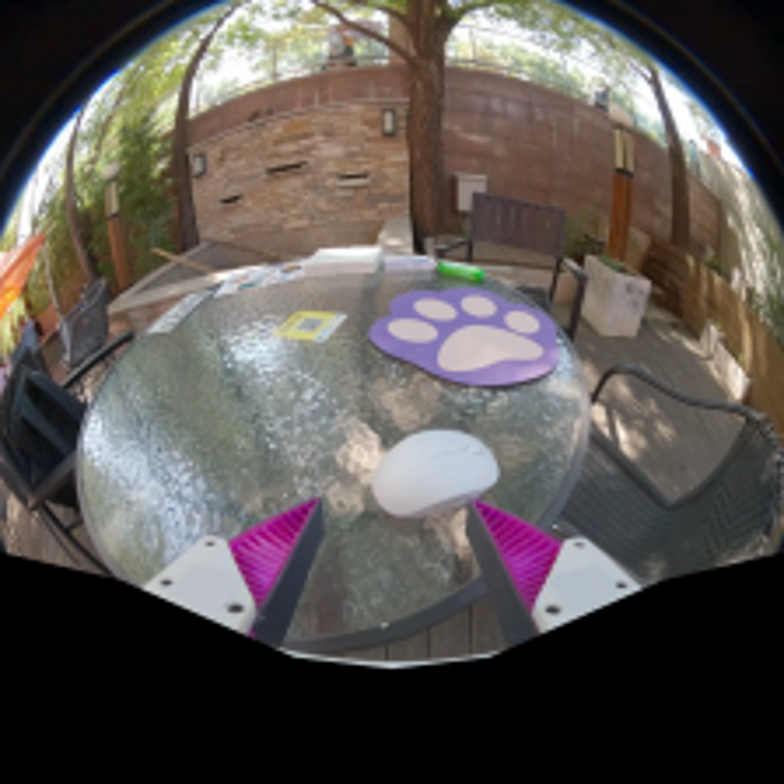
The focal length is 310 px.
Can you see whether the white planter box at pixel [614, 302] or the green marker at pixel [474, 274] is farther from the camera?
The white planter box
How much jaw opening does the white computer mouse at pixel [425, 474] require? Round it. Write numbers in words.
Six centimetres
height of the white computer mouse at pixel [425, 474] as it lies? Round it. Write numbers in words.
Three centimetres
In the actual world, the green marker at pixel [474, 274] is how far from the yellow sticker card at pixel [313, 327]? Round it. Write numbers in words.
Thirty-four centimetres
